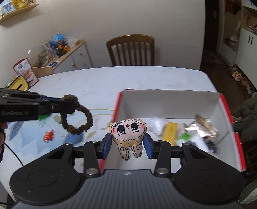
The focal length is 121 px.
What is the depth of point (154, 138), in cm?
31.7
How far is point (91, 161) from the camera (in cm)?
6.6
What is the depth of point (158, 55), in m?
1.154
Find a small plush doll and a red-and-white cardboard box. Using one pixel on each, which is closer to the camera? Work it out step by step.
Small plush doll: pixel (128, 130), depth ≈ 14.0 cm
Red-and-white cardboard box: pixel (169, 102), depth ≈ 30.8 cm
Comparison: 14.0 < 30.8
Closer: small plush doll
